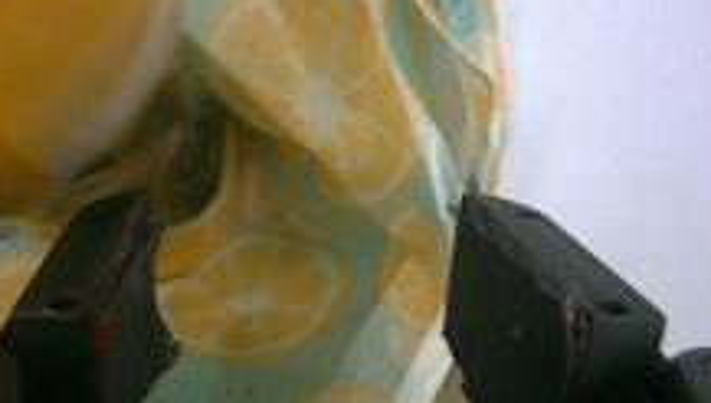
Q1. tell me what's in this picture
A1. a robot gripper's two dark jaws are in front of a crumpled, pale green-blue fabric printed with yellow citrus slices, with a blurry orange-yellow object at the top left and a plain pale surface on the right.

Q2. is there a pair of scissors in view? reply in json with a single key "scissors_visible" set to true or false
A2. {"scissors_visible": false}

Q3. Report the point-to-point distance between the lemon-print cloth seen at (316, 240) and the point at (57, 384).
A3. 102 millimetres

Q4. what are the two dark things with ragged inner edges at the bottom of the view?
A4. the gripper's jaws

